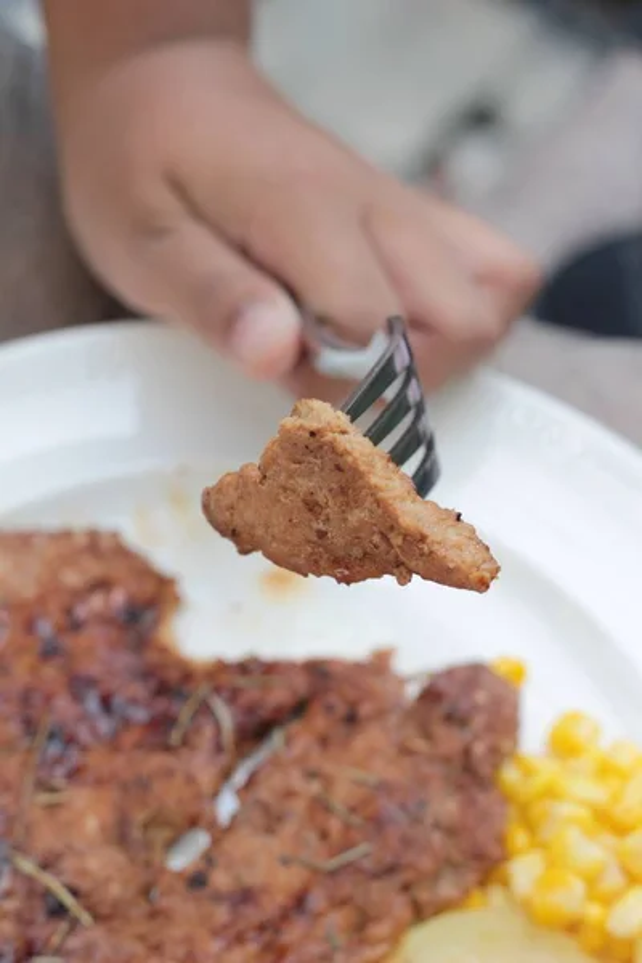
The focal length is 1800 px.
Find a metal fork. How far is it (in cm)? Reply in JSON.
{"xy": [395, 395], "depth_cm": 27.6}
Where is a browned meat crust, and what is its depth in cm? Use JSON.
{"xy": [344, 511], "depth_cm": 24.3}
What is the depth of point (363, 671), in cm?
36.2
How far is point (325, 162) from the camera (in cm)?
38.1
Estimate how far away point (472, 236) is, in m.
0.389
